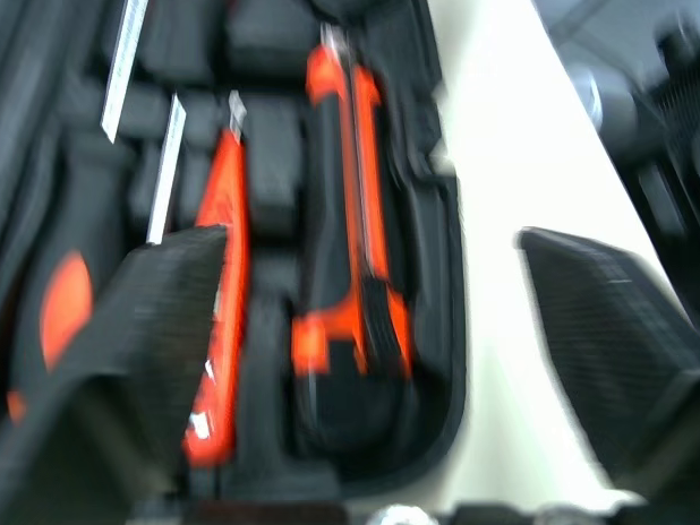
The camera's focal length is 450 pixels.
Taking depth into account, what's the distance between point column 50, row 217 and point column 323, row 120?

Somewhere around 10.4 cm.

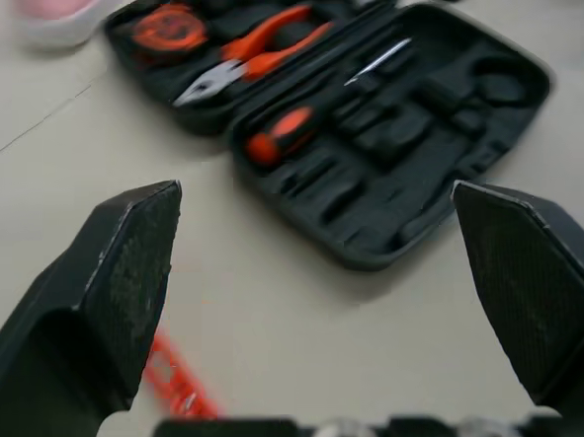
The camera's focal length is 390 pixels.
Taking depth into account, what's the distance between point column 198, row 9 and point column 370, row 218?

Somewhere around 25.7 cm.

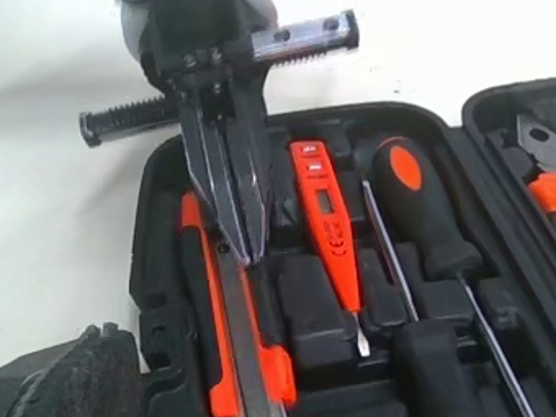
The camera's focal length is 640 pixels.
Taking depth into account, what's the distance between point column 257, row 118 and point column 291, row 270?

Somewhere around 6.2 cm.

